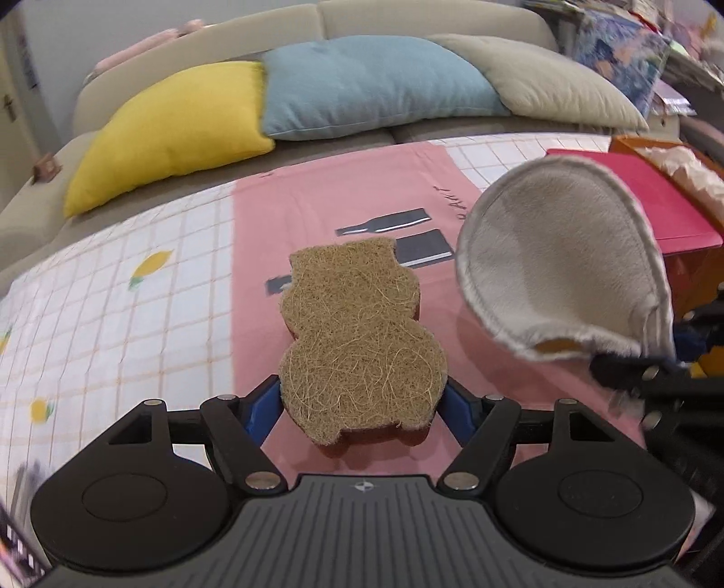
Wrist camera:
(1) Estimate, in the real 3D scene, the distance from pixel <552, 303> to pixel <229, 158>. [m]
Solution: About 0.480 m
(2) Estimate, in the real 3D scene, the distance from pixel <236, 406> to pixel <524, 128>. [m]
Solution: About 0.655 m
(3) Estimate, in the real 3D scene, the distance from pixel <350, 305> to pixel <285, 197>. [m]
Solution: About 0.278 m
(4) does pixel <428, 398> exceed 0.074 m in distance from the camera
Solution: Yes
